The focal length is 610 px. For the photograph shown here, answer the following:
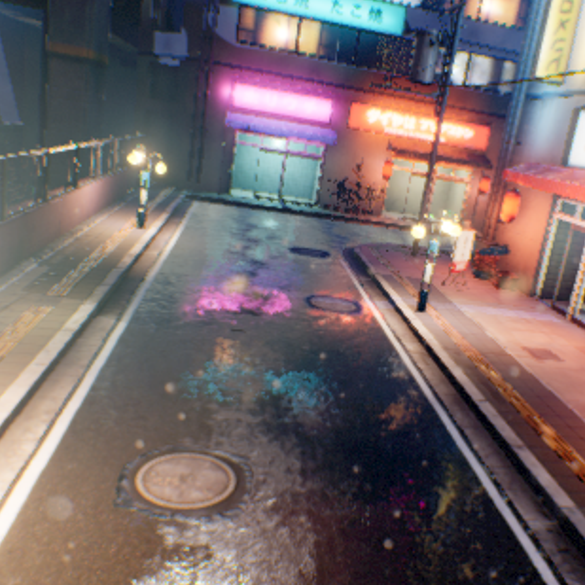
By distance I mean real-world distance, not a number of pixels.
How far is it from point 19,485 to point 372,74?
25.6 metres

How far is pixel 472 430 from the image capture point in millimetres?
8693

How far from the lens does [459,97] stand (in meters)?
28.5

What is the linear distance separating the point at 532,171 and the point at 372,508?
1251 cm

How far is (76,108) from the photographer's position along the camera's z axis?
2353 cm

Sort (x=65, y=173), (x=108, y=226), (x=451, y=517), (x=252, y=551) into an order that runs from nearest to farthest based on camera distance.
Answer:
(x=252, y=551) < (x=451, y=517) < (x=108, y=226) < (x=65, y=173)

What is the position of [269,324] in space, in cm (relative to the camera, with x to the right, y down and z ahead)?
(-40, 63, 1221)

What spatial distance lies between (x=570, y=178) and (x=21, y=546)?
1388cm

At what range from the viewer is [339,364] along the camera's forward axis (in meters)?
10.6

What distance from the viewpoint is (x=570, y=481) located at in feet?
23.6

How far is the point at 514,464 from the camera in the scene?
7.79 m

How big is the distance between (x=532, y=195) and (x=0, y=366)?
14.7m

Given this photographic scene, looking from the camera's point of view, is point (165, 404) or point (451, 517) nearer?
point (451, 517)

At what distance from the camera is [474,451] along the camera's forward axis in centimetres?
811

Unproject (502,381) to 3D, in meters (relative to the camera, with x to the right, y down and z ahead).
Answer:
(3.68, 1.54, 10.21)

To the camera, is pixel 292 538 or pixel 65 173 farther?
pixel 65 173

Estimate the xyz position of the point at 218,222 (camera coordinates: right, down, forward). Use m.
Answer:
(-2.62, -2.61, 22.78)

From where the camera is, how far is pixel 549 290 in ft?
55.9

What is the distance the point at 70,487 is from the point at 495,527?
4.50 metres

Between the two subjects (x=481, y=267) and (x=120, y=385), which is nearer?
(x=120, y=385)

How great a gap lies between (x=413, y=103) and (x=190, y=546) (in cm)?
2632

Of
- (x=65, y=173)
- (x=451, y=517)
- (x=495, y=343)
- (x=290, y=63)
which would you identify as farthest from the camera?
(x=290, y=63)

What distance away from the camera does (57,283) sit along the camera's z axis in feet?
40.3
